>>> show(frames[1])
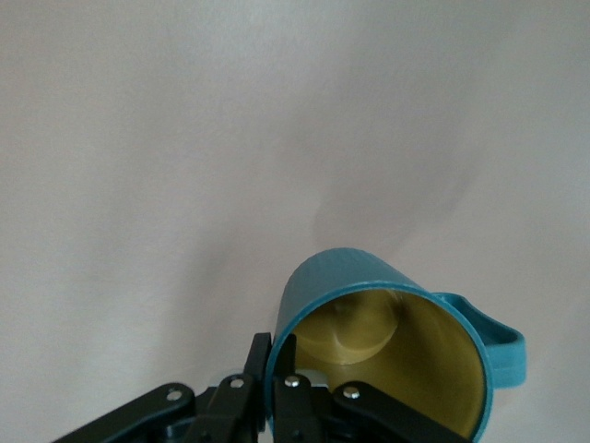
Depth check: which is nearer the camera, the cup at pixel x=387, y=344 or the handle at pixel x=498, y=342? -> The handle, it seems.
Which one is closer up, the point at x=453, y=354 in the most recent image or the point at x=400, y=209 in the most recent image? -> The point at x=453, y=354 in the most recent image sits closer.
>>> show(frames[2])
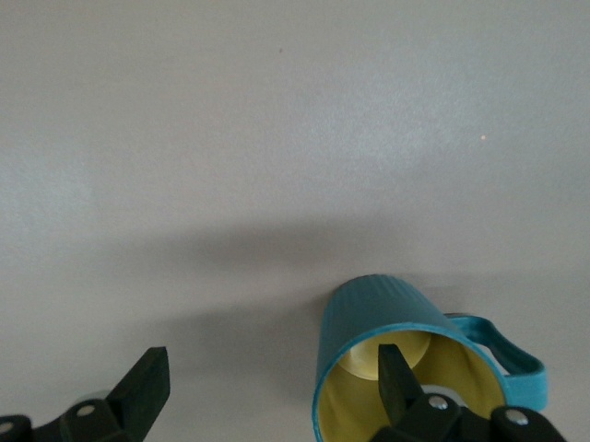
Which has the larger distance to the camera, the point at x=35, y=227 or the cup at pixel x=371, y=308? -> The more distant is the point at x=35, y=227.
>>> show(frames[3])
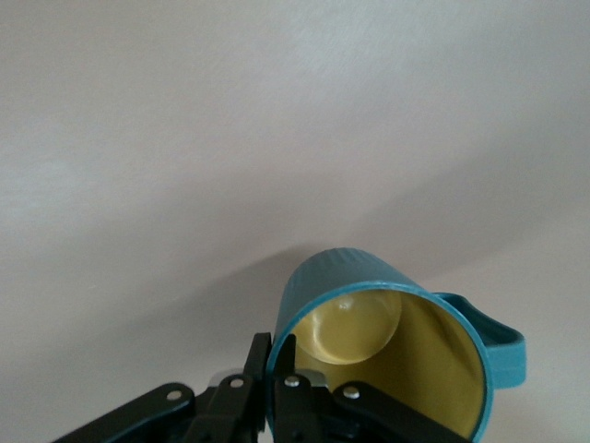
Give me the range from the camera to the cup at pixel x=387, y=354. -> About 210 millimetres.
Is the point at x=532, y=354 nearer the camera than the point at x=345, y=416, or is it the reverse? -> The point at x=345, y=416 sits closer.
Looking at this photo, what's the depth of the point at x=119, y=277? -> That's 292 millimetres.
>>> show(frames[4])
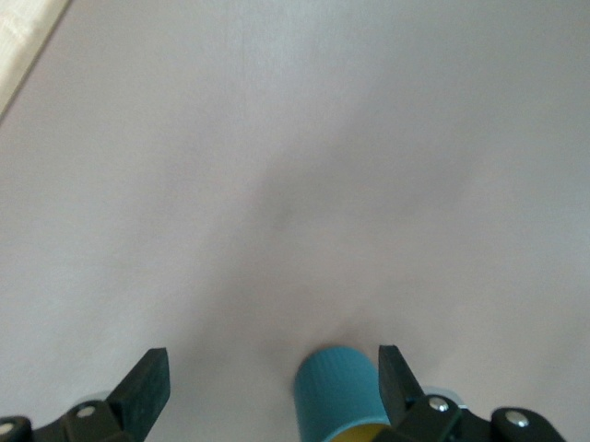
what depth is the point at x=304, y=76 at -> Around 280 millimetres.
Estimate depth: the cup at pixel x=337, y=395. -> That's 236 millimetres.
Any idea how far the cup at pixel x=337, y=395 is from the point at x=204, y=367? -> About 124 millimetres, straight-line.
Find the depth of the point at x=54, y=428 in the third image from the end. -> It's roughly 102 millimetres from the lens.
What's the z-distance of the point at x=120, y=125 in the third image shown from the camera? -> Around 261 millimetres.
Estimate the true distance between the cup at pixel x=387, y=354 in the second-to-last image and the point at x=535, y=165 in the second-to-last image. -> ~199 millimetres
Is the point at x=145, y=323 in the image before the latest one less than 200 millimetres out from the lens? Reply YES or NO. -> NO
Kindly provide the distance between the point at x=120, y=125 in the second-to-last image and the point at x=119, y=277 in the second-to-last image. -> roughly 122 millimetres
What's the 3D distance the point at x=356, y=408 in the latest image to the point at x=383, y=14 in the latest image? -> Approximately 286 millimetres.
